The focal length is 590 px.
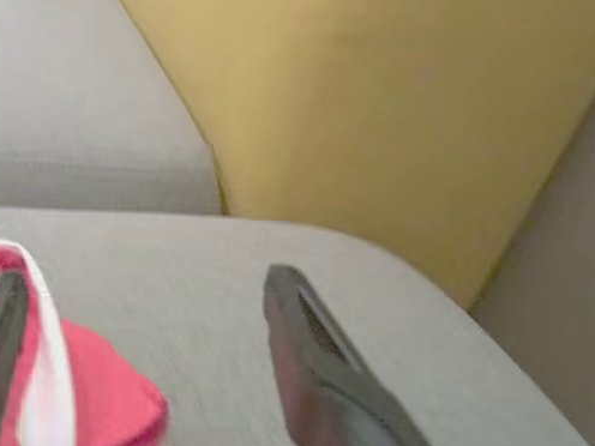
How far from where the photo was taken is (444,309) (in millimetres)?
439

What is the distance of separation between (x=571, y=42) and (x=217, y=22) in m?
0.357

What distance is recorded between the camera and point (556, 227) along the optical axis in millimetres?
701

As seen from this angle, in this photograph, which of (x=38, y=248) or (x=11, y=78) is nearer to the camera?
(x=38, y=248)

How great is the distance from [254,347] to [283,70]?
0.325 meters

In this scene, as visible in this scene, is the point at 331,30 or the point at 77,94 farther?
the point at 77,94

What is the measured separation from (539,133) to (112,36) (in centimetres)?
55.3

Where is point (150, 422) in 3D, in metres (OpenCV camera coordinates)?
(-0.058, 0.081, 0.232)

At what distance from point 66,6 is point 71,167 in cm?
48.8

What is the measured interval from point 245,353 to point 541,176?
0.457m

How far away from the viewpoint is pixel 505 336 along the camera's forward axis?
29.01 inches

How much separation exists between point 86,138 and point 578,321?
0.521 m

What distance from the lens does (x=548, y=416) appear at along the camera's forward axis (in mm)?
377

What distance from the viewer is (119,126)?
1.911 ft

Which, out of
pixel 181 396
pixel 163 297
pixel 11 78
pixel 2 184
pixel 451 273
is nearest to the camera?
pixel 181 396

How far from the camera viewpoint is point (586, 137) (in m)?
0.679

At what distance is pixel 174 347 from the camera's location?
0.296 m

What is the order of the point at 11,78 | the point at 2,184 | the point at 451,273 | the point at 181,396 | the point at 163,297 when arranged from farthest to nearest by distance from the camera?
the point at 451,273
the point at 11,78
the point at 2,184
the point at 163,297
the point at 181,396

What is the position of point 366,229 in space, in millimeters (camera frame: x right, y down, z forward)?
(64, 7, 624)

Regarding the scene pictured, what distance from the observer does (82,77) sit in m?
0.648

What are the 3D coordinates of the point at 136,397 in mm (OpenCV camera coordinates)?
(-66, 74, 240)

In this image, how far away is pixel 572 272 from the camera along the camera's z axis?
0.681m

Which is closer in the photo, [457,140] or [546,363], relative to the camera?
[457,140]
